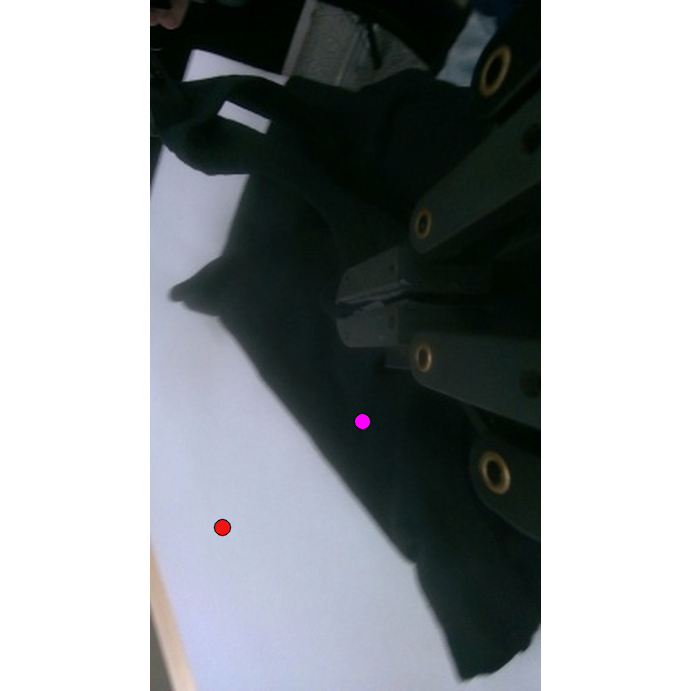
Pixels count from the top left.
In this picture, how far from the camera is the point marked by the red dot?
It's 0.316m away.
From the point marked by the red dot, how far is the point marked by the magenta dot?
That's roughly 0.193m.
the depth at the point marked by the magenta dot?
Estimated at 0.221m.
